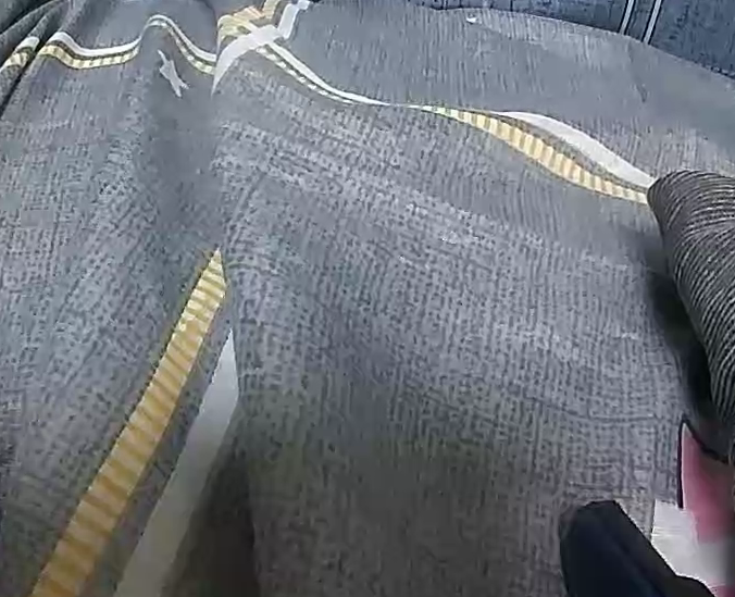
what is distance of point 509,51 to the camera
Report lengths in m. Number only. 0.251
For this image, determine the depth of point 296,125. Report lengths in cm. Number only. 17.0
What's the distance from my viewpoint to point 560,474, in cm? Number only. 12.4
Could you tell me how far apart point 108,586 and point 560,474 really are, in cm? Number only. 8.5
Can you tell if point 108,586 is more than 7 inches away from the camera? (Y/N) N
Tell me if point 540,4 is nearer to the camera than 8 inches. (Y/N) N
